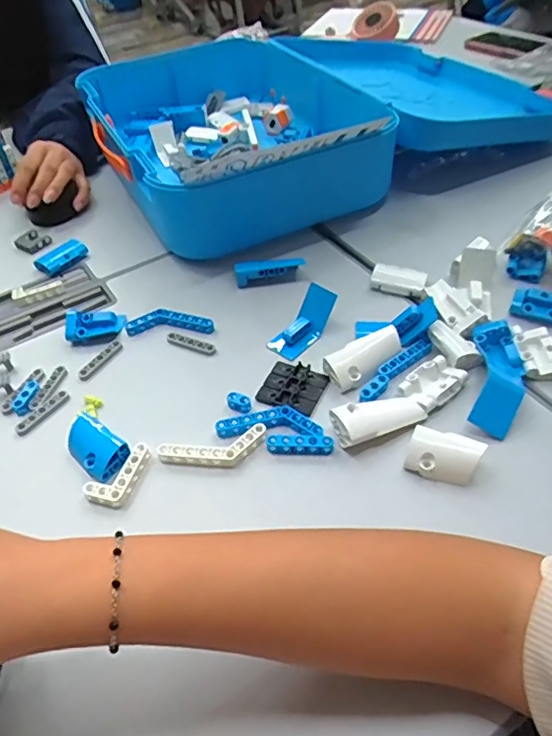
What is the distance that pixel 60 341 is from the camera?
1.640ft

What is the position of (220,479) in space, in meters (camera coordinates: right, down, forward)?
(-0.040, 0.081, 0.400)

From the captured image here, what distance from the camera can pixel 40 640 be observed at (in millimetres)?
226

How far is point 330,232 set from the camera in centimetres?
59.3

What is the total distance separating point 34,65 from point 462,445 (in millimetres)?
850

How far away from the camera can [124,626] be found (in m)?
0.235

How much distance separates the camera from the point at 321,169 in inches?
22.72

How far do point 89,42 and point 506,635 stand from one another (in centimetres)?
91.4

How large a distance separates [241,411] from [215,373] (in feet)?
0.157

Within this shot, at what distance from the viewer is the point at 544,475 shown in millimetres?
392

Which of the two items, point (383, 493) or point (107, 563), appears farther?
point (383, 493)

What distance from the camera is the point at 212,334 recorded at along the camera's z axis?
0.500 m

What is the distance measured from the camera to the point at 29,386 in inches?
17.95

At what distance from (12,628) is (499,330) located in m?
0.402

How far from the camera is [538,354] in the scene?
1.480ft

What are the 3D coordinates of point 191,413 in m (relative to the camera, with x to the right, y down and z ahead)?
(-0.068, 0.036, 0.444)

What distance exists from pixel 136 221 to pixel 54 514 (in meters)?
0.365

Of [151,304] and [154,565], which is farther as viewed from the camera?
[151,304]

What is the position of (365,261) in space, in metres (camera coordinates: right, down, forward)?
(0.090, -0.107, 0.554)

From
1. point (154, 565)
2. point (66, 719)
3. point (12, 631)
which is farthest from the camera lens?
point (66, 719)

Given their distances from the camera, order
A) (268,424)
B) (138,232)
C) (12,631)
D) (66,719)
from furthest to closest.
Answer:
(138,232) → (268,424) → (66,719) → (12,631)

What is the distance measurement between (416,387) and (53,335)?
32.7 centimetres
